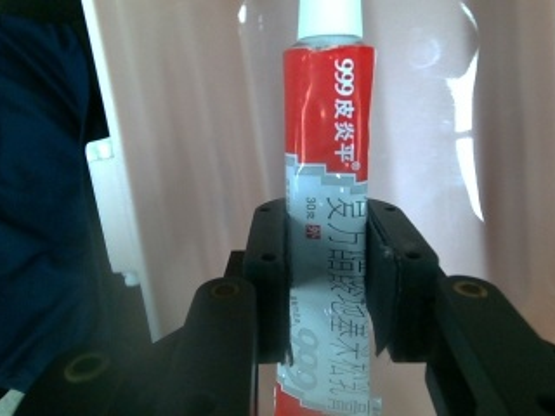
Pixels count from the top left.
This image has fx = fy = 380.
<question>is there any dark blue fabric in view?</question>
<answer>yes, there's some dark blue fabric at the left edge.</answer>
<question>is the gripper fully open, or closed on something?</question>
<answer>it's closed on something, with a jaw pressed against each side of it.</answer>
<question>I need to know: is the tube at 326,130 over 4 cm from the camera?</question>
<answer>Yes.</answer>
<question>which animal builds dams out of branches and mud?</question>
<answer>a beaver</answer>
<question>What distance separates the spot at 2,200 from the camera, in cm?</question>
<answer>28.0 cm.</answer>
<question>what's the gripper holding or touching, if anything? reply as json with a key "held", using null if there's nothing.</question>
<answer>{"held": "red and silver tube with a white cap"}</answer>
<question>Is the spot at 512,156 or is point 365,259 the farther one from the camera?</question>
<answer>The spot at 512,156.</answer>
